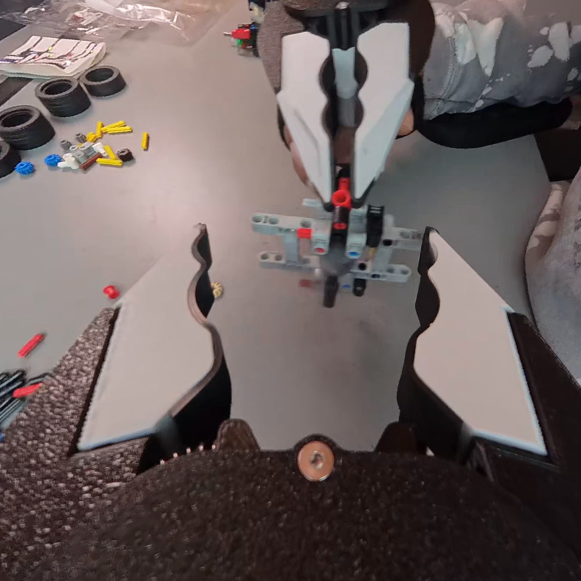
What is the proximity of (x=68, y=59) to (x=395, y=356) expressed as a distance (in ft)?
1.656

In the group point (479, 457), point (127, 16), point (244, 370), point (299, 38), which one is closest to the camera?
point (479, 457)

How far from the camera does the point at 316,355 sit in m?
0.211

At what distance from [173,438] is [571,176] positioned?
374 mm

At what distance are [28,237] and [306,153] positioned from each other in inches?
10.21

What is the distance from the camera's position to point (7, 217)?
0.285 meters

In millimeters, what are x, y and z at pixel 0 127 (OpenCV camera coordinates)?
(-268, -154, 307)

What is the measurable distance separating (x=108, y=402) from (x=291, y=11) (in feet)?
0.649

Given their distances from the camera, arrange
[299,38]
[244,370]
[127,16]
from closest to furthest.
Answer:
[299,38] → [244,370] → [127,16]

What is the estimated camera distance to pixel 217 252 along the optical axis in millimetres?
254

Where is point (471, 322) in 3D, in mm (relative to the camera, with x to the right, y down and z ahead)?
(49, 8, 81)

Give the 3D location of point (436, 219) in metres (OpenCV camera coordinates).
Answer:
(0.127, -0.061, 0.253)

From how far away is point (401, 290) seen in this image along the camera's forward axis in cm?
22.6

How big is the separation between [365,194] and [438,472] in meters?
0.103

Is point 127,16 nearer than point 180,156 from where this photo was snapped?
No

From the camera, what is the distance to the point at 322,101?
0.443 feet

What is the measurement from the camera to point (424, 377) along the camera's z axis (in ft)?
0.228

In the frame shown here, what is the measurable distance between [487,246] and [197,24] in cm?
48.6

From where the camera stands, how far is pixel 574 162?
266mm

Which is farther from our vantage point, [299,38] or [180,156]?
[180,156]

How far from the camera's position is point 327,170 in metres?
0.127

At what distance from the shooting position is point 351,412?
0.638 ft

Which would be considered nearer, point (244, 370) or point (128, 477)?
point (128, 477)
